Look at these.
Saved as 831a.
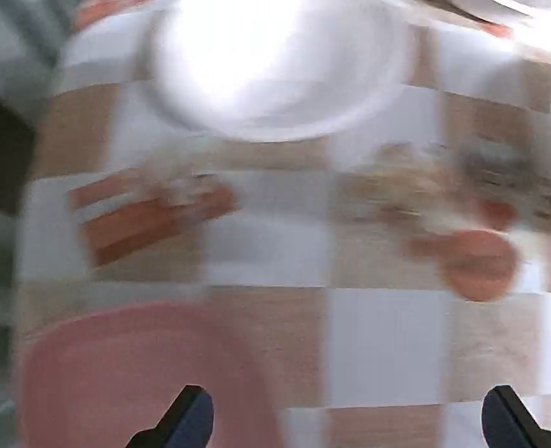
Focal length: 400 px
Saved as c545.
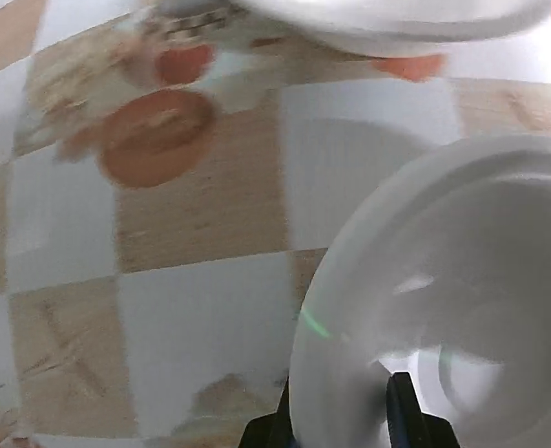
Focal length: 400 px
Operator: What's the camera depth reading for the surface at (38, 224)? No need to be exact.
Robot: about 0.16 meters
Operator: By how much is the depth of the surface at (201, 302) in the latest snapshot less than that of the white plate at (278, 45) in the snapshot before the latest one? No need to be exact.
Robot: 0.08 meters
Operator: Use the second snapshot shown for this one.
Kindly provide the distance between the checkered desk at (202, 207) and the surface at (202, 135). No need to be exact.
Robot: about 0.03 meters
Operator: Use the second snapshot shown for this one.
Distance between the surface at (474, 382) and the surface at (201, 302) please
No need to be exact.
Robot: about 0.10 meters
